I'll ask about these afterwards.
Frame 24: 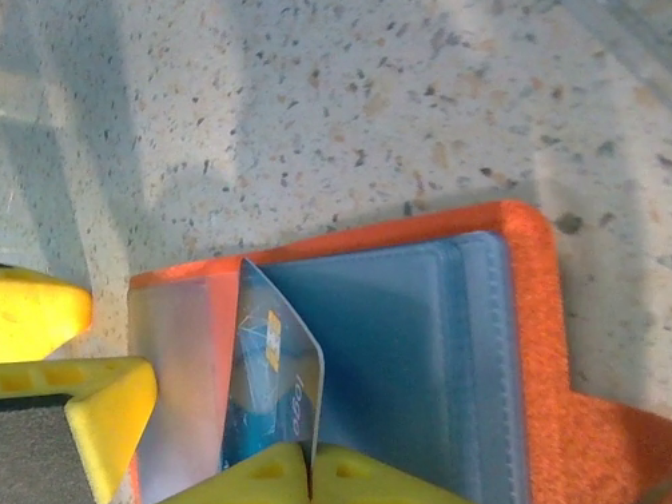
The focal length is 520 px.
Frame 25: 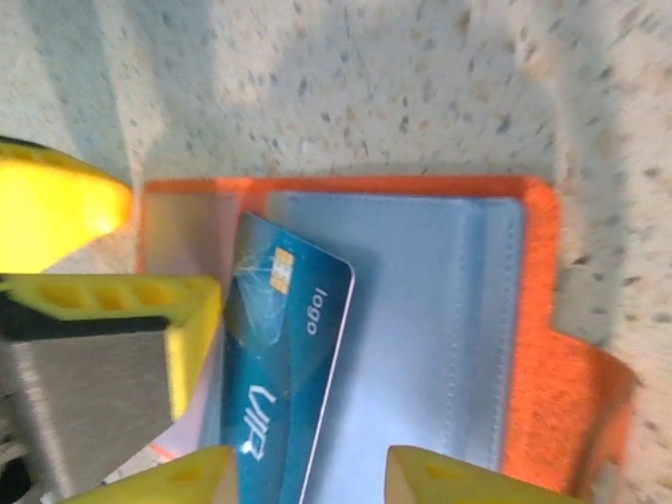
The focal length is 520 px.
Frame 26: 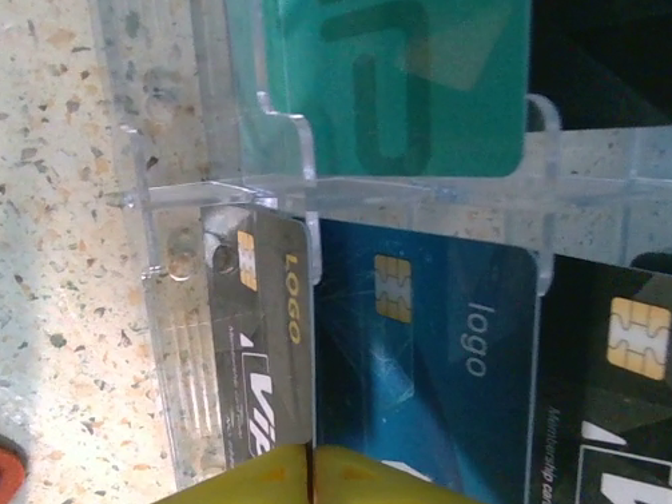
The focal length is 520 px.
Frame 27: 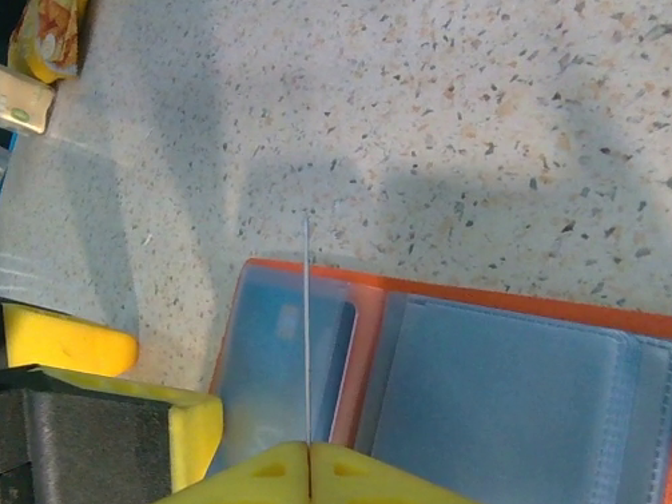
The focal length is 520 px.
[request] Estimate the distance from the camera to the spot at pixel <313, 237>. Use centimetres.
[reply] 18.6 centimeters
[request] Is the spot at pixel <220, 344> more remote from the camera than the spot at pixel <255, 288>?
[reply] Yes
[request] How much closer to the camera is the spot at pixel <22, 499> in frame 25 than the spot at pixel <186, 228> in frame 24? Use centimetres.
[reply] 3.8 centimeters
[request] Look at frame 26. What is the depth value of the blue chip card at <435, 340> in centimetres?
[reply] 8.4 centimeters
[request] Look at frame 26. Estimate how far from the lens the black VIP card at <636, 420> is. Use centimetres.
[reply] 8.1 centimeters
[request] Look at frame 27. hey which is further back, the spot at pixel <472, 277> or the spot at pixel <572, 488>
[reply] The spot at pixel <472, 277>
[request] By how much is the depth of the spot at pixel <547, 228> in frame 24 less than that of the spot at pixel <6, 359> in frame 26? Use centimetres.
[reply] 3.1 centimeters
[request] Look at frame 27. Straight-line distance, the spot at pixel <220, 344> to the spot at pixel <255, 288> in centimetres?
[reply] 4.8 centimeters
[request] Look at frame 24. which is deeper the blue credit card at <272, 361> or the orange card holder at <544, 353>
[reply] The blue credit card
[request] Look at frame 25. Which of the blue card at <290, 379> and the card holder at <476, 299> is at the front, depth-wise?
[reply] The card holder
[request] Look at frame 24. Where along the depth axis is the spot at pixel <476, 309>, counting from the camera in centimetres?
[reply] 8.9 centimeters
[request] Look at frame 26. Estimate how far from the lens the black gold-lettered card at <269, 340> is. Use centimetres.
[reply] 9.8 centimeters
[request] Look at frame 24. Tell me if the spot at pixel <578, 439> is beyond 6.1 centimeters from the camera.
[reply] Yes
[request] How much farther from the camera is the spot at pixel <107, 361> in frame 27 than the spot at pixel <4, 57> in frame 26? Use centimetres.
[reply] 13.4 centimeters
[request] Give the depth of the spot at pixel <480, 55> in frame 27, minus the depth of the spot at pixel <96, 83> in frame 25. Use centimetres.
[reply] -5.9 centimeters
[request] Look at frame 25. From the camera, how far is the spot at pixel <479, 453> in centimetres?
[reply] 11.5 centimeters
